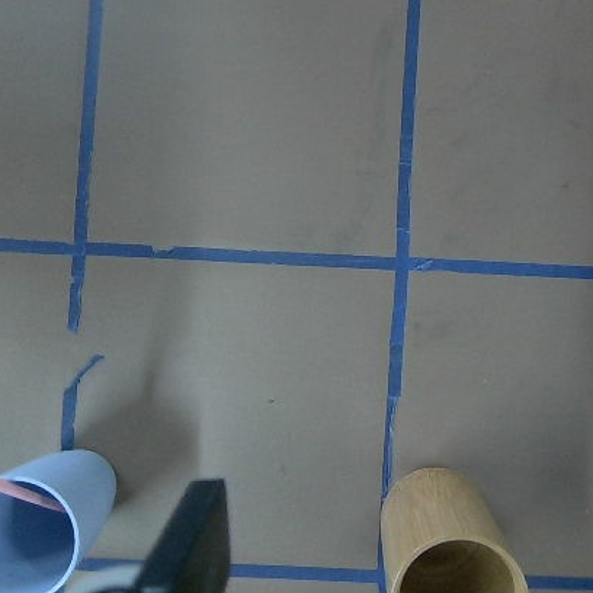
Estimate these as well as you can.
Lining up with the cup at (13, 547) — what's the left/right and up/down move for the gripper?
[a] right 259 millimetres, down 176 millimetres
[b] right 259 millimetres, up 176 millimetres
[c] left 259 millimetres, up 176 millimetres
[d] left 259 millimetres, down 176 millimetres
[d] left 259 millimetres, down 176 millimetres
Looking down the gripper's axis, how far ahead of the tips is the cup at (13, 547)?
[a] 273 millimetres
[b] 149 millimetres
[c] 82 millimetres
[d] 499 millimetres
[a] 273 millimetres
